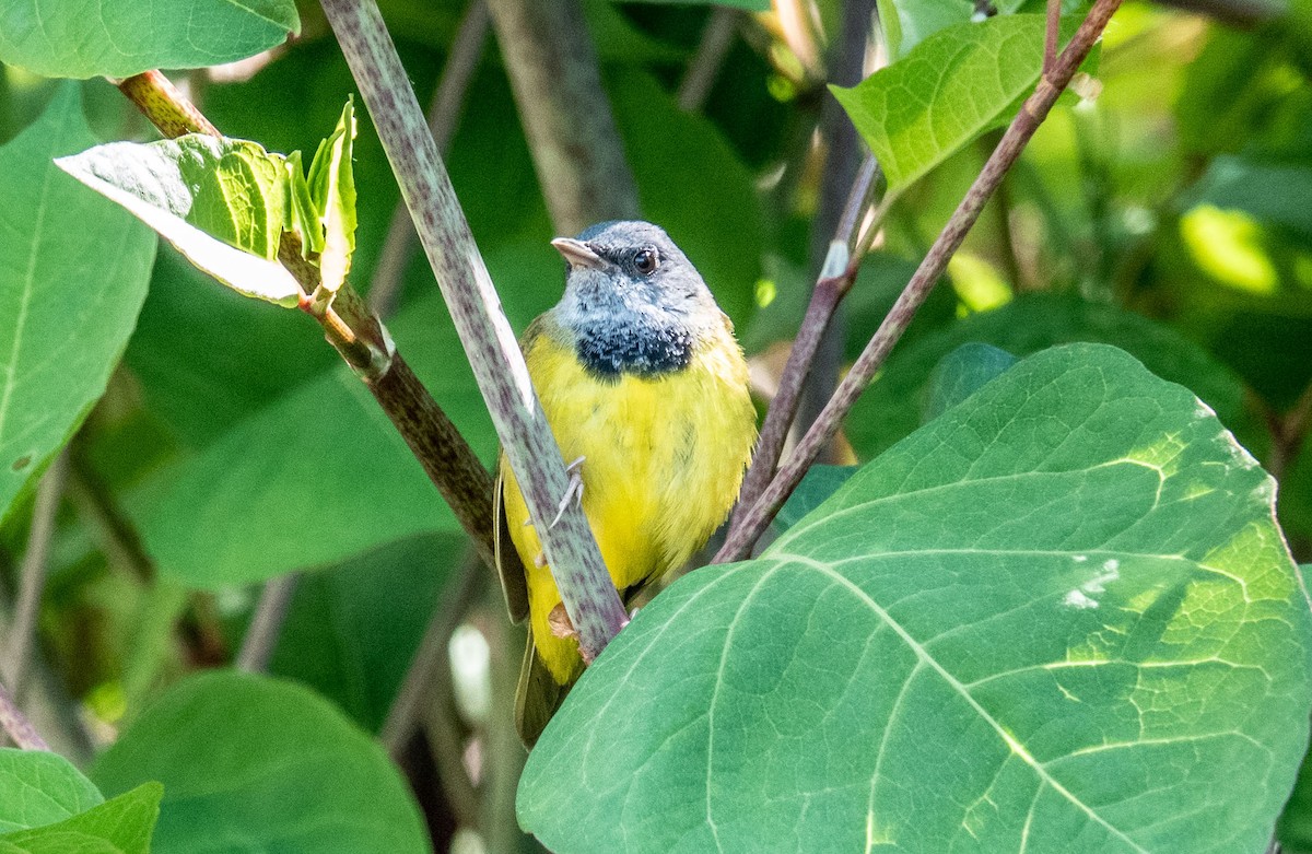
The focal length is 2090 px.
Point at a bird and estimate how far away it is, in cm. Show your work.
Position in the image: (625, 433)
Edge pixels: (531, 744), (662, 229)
Span in the image = √((662 − 531)² + (744 − 229)²) = 531 px
Actual span ≈ 11.0 cm
Distance = focal length × actual span / span in the image = 2090 × 11.0 / 531 = 43.3 cm
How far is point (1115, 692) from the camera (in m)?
0.280
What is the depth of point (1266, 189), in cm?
45.4
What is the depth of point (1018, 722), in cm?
28.0
